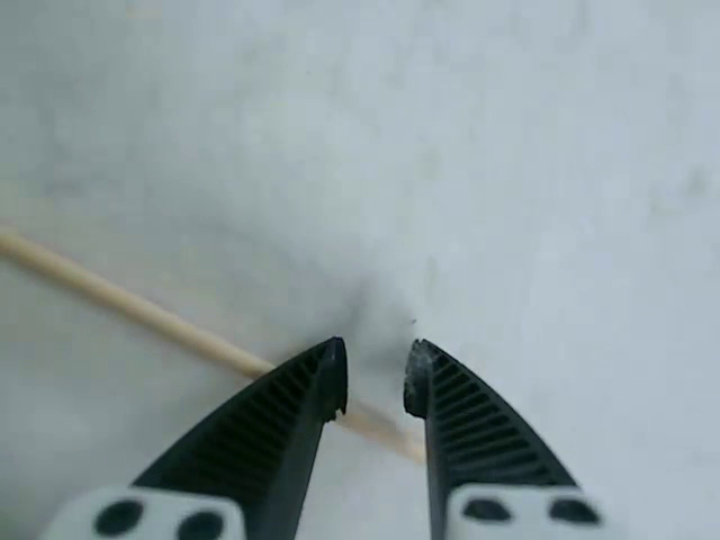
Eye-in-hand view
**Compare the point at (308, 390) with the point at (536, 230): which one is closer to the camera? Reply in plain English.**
Closer: the point at (308, 390)

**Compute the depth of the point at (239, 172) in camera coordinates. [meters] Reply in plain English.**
That's 0.145 m.

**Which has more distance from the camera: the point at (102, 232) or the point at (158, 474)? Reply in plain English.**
The point at (102, 232) is further away.

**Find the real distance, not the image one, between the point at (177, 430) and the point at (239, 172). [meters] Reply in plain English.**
That's roughly 0.080 m.

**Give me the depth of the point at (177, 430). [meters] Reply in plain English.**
I'd say 0.156 m.

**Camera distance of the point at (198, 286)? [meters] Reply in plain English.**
0.149 m from the camera.

